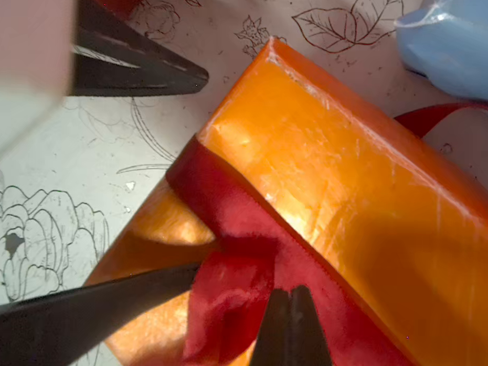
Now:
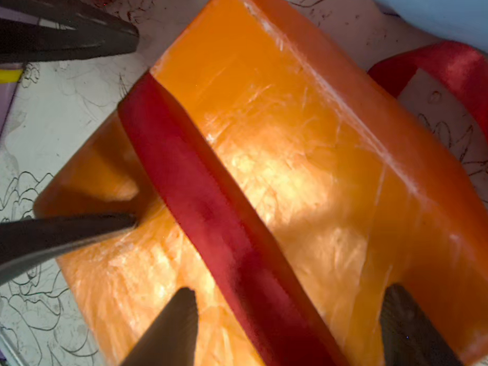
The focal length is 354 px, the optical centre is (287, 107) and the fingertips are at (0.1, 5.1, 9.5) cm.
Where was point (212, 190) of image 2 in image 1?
[274, 235]
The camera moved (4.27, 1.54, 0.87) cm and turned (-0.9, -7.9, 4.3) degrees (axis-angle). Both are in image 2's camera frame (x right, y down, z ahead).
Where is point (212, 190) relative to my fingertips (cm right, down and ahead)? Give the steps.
Same point in image 1: (274, 235)
Lens distortion: small
Without the rotation = (274, 235) rotated by (0.9, 7.9, -4.3) degrees = (332, 228)
Shift in x = 332 - 212 = 120 px
Pixels from centre = 332 - 287 = 45 px
Depth = (focal length * move right - pixels from centre * move ahead) / shift = (354 * 4.27 - 45 * 0.87) / 120 = (1511.58 - 39.15) / 120 = 1472.43 / 120 = 12.3 cm
Right of the camera ≈ -2.6 cm
Down from the camera ≈ 2.7 cm
From the fingertips = (right, down, depth) - fingertips = (-2.6, 2.7, 12.3) - (0.1, 5.1, 9.5) = (-2.7, -2.4, 2.8) cm
If I closed now, would that point be between the fingertips? no
